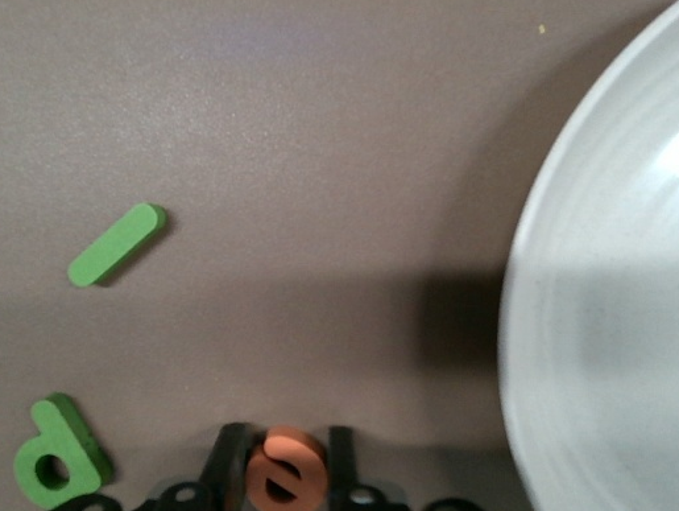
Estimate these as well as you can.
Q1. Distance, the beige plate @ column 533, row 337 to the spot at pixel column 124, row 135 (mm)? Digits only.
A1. 130

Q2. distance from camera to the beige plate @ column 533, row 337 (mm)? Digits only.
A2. 138

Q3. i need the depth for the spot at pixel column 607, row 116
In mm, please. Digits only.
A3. 132

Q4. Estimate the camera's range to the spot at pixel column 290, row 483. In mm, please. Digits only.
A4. 146

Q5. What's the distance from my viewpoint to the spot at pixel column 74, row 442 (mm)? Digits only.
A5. 148

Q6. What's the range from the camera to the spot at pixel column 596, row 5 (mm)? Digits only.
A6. 146

